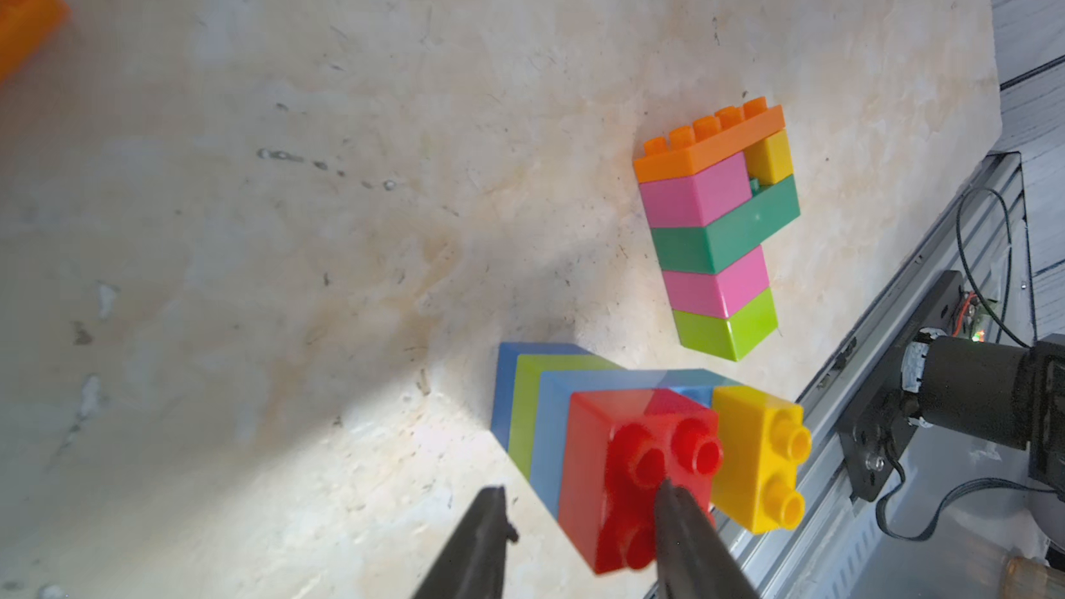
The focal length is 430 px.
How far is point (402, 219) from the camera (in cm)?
13.2
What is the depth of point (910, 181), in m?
0.33
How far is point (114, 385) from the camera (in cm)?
10.1
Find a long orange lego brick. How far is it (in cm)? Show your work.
Position in the image: (731, 129)
Opposite edges: (636, 172), (781, 110)
Span in pixels = √((781 - 636)² + (172 - 110)²) = 158 px
Actual span ≈ 6.5 cm
Distance = focal length × actual span / span in pixels = 430 × 6.5 / 158 = 17.7 cm
